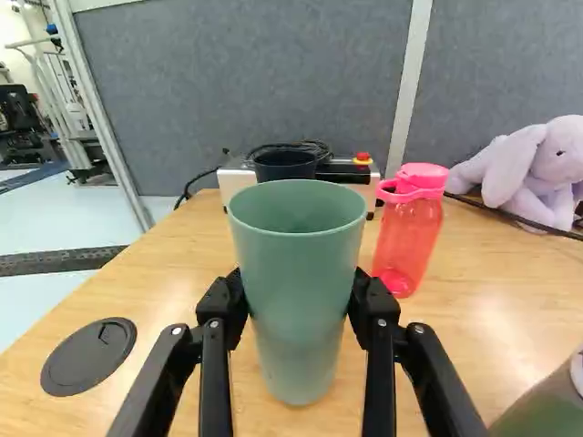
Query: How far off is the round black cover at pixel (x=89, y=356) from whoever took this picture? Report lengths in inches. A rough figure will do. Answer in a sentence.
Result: It's about 9 inches away.
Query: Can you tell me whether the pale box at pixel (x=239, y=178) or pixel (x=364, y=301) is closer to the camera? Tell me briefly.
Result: Closer: pixel (x=364, y=301)
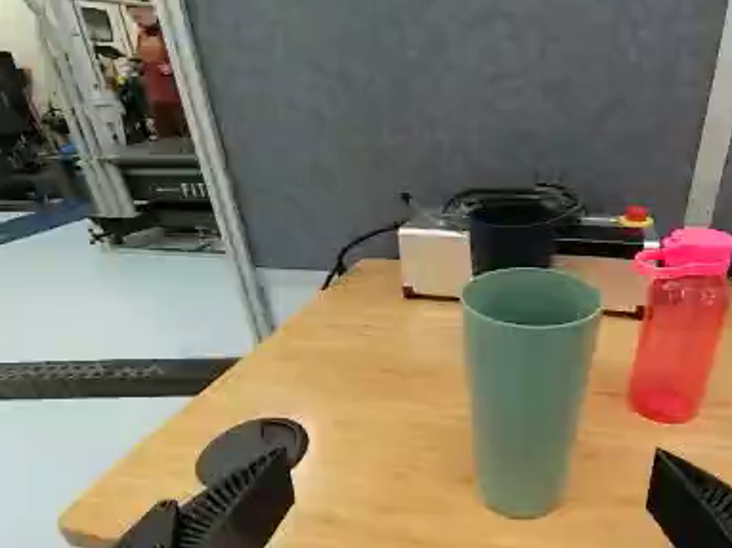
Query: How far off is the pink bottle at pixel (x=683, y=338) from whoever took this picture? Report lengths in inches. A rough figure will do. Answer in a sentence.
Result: It's about 13 inches away.
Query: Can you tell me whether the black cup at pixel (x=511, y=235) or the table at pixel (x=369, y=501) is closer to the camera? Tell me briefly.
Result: Closer: the table
